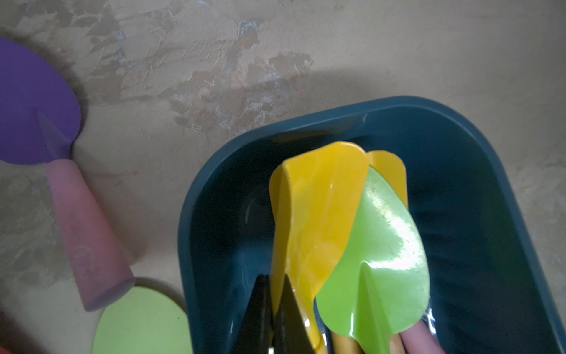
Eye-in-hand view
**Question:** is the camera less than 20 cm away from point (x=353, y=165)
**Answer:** Yes

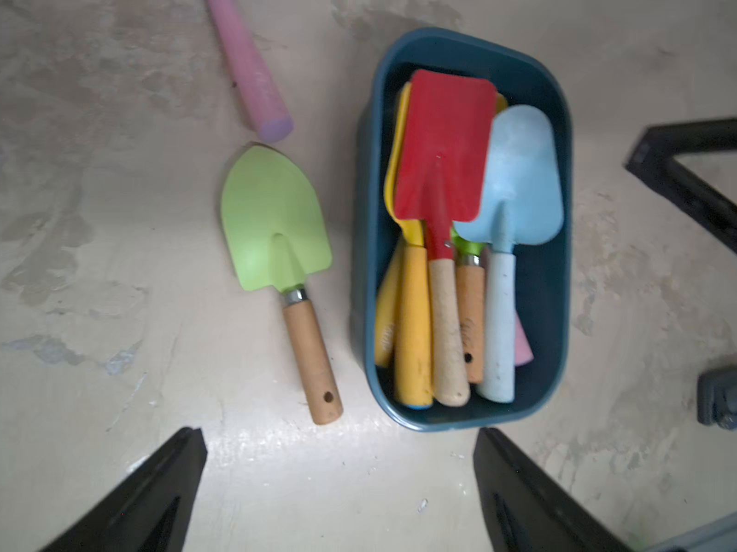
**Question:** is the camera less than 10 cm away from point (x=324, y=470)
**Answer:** No

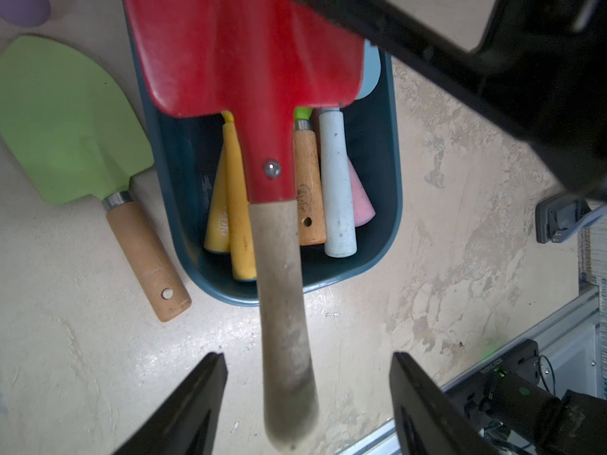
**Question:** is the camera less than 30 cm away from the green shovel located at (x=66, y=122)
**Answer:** Yes

